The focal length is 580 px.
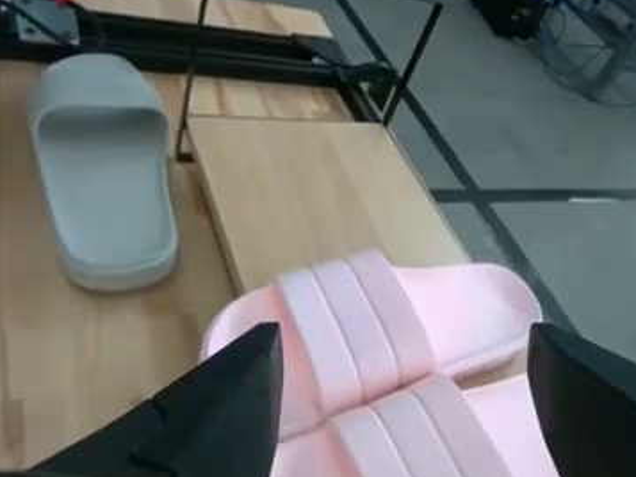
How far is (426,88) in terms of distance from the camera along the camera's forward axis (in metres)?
2.618

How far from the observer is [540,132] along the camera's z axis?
2655 mm

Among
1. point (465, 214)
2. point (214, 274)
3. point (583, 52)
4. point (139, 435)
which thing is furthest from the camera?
point (583, 52)

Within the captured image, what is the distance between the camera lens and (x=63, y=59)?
51.2 centimetres

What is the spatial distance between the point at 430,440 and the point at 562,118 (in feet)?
9.417

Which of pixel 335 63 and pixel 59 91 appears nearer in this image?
pixel 59 91

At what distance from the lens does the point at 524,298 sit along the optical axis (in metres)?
0.412

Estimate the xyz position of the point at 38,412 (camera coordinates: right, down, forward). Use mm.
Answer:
(-160, 100, 346)

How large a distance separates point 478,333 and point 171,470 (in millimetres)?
342

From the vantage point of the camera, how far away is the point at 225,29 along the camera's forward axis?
672 mm

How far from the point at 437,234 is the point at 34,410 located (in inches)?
12.56

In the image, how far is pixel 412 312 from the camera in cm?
33.7

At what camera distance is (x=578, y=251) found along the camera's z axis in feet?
6.885

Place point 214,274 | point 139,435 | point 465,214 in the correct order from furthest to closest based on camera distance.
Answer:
point 465,214
point 214,274
point 139,435

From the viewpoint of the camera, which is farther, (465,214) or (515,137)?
(515,137)

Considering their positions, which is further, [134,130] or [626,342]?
[626,342]

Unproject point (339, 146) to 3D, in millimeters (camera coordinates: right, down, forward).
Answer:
(21, -84, 536)

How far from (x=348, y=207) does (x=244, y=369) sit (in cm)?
40.1

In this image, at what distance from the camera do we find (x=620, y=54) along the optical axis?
2.956 metres

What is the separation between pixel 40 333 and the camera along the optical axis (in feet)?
1.244

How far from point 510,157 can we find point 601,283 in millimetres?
679

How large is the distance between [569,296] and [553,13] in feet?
7.291

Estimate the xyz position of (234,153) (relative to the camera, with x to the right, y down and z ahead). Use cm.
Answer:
(-6.7, -6.9, 48.6)
